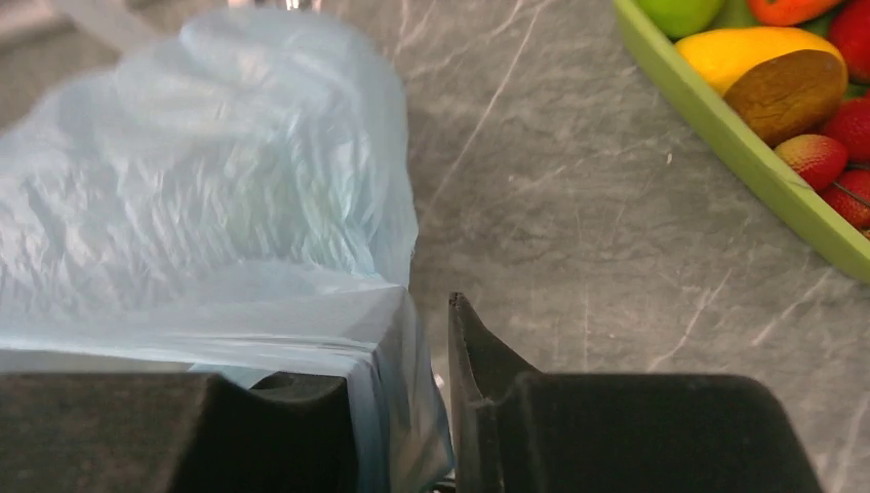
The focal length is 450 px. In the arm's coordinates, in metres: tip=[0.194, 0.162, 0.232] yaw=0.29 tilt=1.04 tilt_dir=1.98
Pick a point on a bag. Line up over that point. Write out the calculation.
Bag: at (205, 185)
Going straight down, the gripper lands at: (491, 309)
Gap right in the image ≈ -0.105 m
Gap up in the image ≈ 0.051 m
Image right, in the arm's axes = (cos(yaw), sin(yaw)) = (cos(0.29), sin(0.29)) = (0.958, 0.286)
Image up, in the arm's axes = (-sin(yaw), cos(yaw)) = (-0.286, 0.958)
Move = gap right × image right + gap up × image up = -0.105 × (0.958, 0.286) + 0.051 × (-0.286, 0.958) = (-0.115, 0.019) m
New position = tip + move = (0.194, 0.162) + (-0.115, 0.019) = (0.079, 0.181) m
Distance to move = √((-0.115)² + 0.019²) = 0.117 m
Lined up to begin with (within 0.02 m)? 0.117 ≥ 0.02, so no
